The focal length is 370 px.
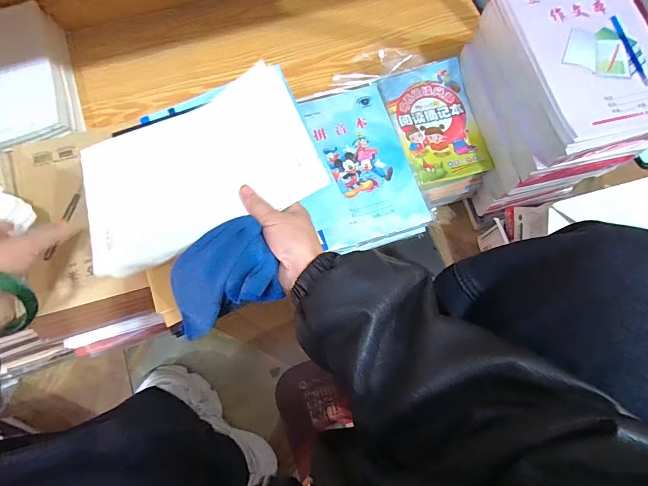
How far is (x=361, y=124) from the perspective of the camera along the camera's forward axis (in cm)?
60.2

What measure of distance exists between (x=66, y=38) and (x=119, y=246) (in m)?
0.52

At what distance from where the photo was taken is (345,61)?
685mm

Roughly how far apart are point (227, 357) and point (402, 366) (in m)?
0.45

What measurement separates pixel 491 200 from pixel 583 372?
0.43 m

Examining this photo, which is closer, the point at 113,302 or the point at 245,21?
the point at 113,302

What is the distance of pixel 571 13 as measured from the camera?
0.49 m

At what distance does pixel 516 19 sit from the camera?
486mm

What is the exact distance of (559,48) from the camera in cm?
48.2

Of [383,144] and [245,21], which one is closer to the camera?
[383,144]

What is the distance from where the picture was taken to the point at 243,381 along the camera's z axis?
2.186 ft

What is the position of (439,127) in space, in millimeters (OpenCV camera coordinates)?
(195, -195, 623)

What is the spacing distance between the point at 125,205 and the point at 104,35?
45.4cm

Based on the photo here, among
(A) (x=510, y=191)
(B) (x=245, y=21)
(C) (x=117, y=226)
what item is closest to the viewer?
(C) (x=117, y=226)

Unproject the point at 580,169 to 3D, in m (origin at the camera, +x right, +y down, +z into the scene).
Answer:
(0.383, -0.110, 0.544)

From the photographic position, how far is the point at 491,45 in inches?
21.30

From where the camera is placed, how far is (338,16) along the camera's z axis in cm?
71.6

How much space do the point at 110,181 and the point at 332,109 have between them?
1.118 feet

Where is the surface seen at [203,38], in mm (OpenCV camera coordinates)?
(-224, -383, 713)

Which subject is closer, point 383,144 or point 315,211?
point 315,211

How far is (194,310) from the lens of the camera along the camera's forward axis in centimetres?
43.0

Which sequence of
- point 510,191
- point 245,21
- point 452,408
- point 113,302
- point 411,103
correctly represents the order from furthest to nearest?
point 245,21, point 411,103, point 510,191, point 113,302, point 452,408

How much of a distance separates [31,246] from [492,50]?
0.61m
